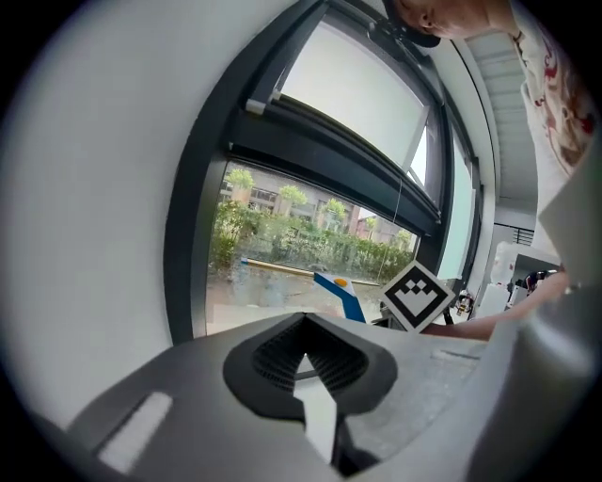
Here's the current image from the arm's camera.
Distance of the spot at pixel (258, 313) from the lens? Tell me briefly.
That's 37.9 cm.
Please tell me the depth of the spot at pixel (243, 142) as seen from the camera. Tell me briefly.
That's 20.5 cm.
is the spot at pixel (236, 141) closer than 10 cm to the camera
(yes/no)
No
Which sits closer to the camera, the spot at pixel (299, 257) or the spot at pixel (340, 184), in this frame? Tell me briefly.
The spot at pixel (340, 184) is nearer.
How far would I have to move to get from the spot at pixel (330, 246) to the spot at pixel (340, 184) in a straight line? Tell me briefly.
Straight line: 19.2 cm.
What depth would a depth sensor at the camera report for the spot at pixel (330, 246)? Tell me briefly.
About 43.4 cm.
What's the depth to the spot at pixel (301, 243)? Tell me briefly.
Roughly 39.5 cm from the viewpoint.
